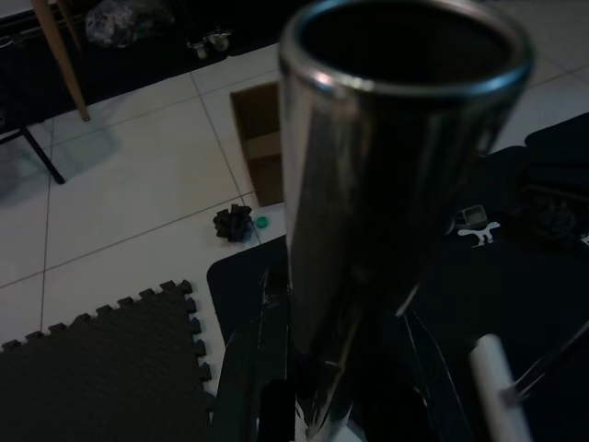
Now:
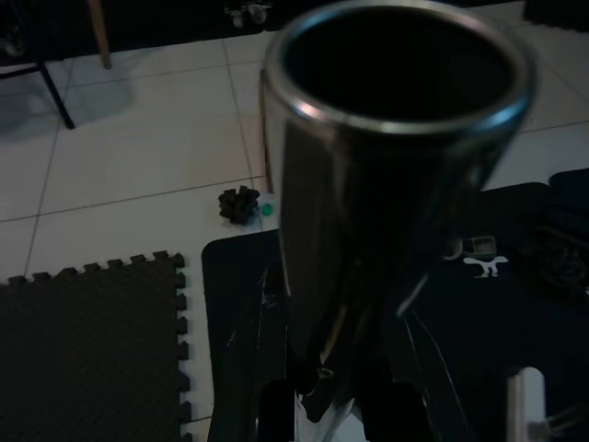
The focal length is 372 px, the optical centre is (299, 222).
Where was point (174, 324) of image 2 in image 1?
[192, 348]
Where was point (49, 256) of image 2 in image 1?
[61, 307]
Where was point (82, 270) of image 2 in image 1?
[95, 314]
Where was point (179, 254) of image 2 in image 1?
[185, 281]
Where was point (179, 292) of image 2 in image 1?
[191, 317]
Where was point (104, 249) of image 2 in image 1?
[111, 289]
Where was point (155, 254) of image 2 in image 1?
[162, 286]
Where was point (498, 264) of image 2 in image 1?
[491, 230]
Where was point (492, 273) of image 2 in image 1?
[488, 240]
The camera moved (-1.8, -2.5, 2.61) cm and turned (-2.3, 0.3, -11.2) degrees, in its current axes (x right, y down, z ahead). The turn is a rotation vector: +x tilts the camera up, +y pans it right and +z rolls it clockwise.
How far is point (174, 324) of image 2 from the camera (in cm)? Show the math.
Match in image 1: (192, 348)
Lens distortion: small
Without the rotation = (192, 348) rotated by (2.3, -0.3, 11.2) degrees = (170, 309)
Disparity in y = 309 - 324 = -15 px
Pixels from centre = 309 - 222 = 87 px
Depth = (focal length × move down - pixels from centre × move ahead) / disparity = (372 × (-2.5) - 87 × 2.61) / (-15) = (-930 - 227.07) / (-15) = -1157.07 / (-15) = 77.1 cm
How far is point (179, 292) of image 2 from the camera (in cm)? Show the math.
Match in image 1: (191, 317)
Lens distortion: small
Without the rotation = (191, 317) rotated by (2.3, -0.3, 11.2) degrees = (175, 279)
Disparity in y = 279 - 292 = -13 px
Pixels from centre = 279 - 222 = 57 px
Depth = (focal length × move down - pixels from centre × move ahead) / disparity = (372 × (-2.5) - 57 × 2.61) / (-13) = (-930 - 148.77) / (-13) = -1078.77 / (-13) = 83.0 cm
